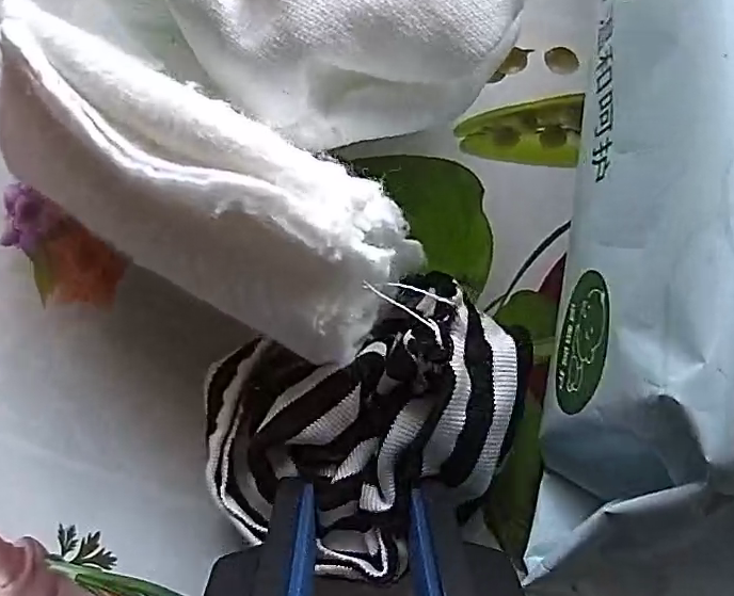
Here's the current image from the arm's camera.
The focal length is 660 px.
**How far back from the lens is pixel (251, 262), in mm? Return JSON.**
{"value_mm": 105}

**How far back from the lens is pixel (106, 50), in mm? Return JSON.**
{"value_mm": 109}

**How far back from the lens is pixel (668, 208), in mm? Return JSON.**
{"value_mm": 85}

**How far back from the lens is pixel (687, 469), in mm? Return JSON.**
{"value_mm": 76}

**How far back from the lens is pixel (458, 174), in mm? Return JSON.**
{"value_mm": 141}

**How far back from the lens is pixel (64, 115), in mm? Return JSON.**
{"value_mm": 108}

